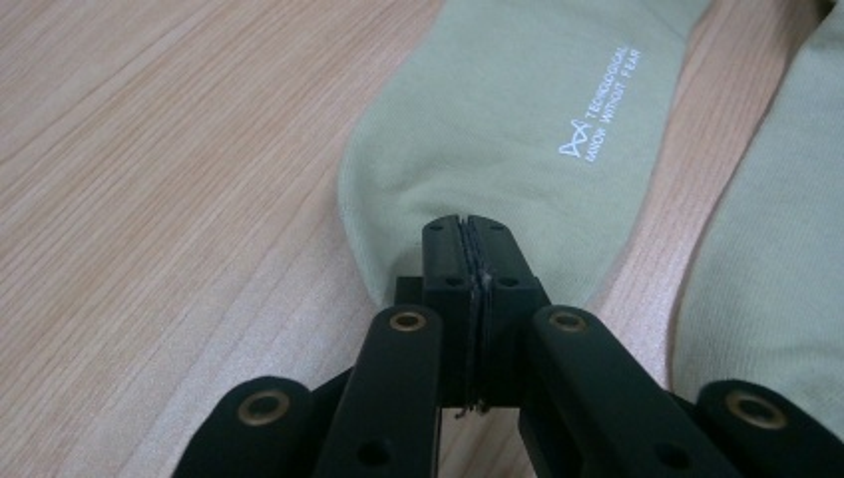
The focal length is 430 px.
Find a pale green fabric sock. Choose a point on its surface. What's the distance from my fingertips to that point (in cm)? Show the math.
Where the fingertips would meet: pixel (458, 268), depth ≈ 11.4 cm
Pale green fabric sock: pixel (508, 134), depth ≈ 11.1 cm
Forward = object depth − fingertip depth = 11.1 − 11.4 = -0.3 cm
Right of the fingertips ≈ 1.3 cm
Down from the fingertips ≈ -3.5 cm
Distance = √(forward² + right² + down²) = √((-0.3)² + 1.3² + (-3.5)²) = 3.7 cm
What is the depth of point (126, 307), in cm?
11.8
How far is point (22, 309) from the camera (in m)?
0.120
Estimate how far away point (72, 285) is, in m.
0.121
